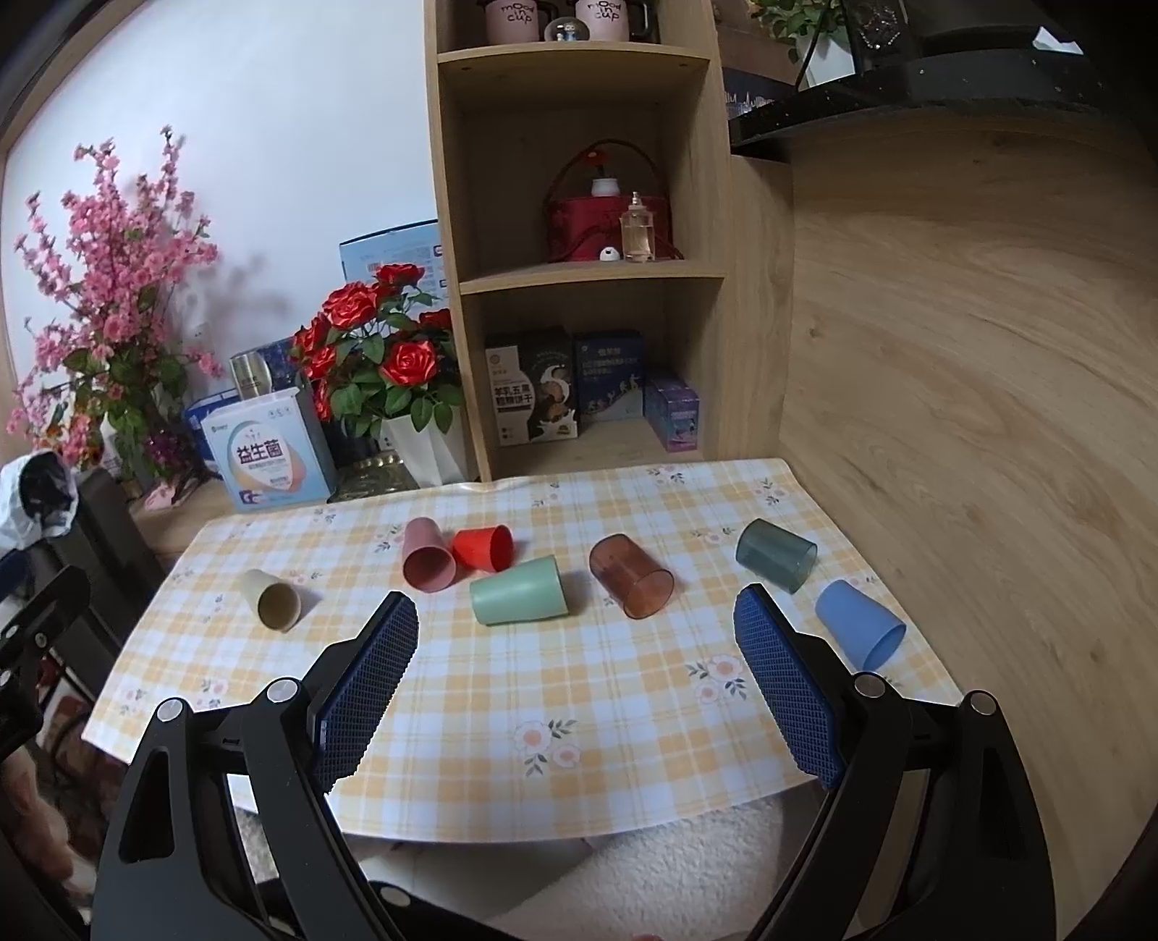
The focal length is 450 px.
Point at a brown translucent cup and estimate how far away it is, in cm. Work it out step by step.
Location: (624, 570)
Opposite edges: (597, 542), (662, 607)
Span in the image = √((662 - 597)² + (607 - 542)²) = 92 px
Actual span ≈ 11.1 cm
Distance = focal length × actual span / span in the image = 450 × 11.1 / 92 = 54.3 cm
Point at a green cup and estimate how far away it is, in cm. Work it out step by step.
Location: (525, 593)
Opposite edges: (510, 568), (523, 621)
Span in the image = √((523 - 510)² + (621 - 568)²) = 55 px
Actual span ≈ 6.3 cm
Distance = focal length × actual span / span in the image = 450 × 6.3 / 55 = 51.5 cm
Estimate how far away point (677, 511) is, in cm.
68.2
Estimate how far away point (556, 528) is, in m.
0.667
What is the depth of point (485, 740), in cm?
37.9
